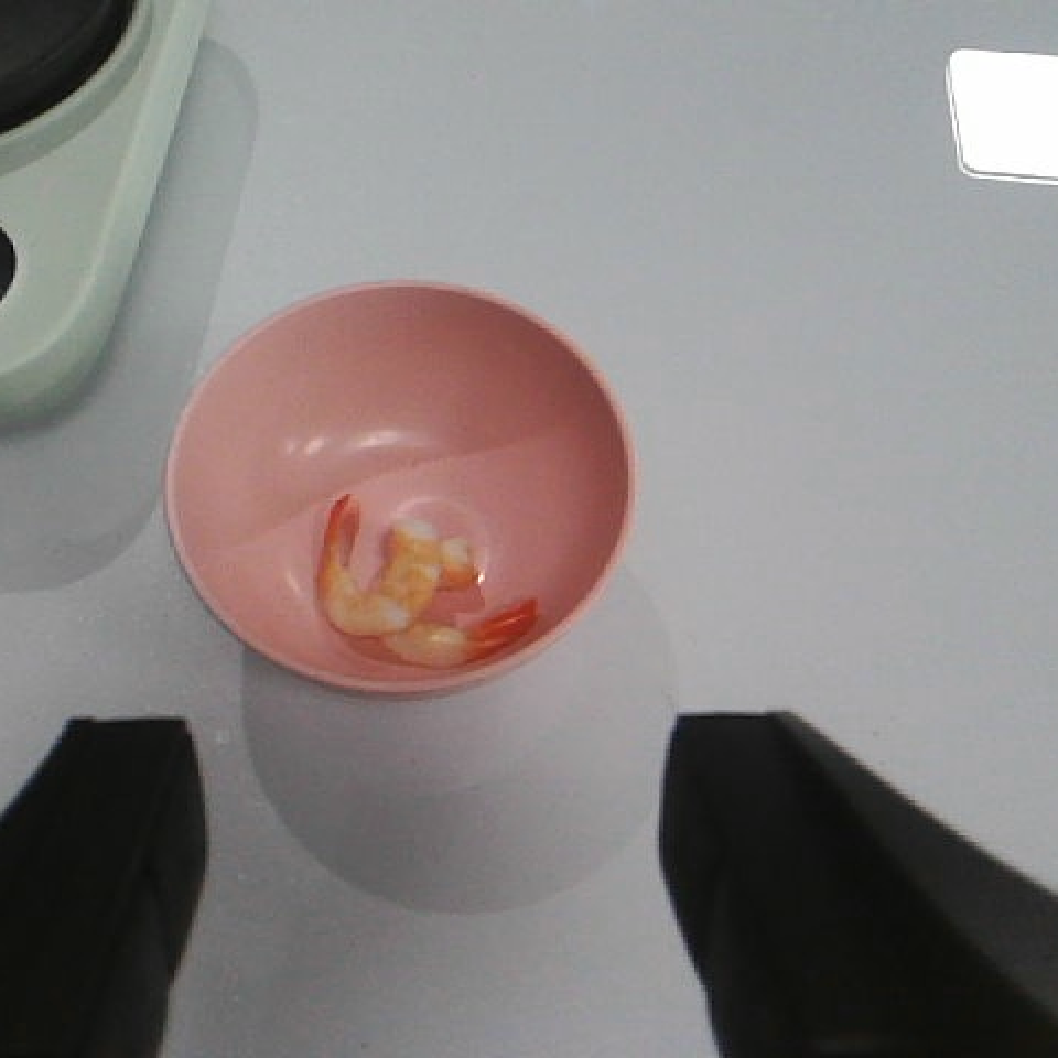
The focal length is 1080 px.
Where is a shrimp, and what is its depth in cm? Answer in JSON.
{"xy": [426, 644], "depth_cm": 32.5}
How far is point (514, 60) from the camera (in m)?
0.469
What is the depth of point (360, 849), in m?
0.317
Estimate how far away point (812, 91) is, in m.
0.457
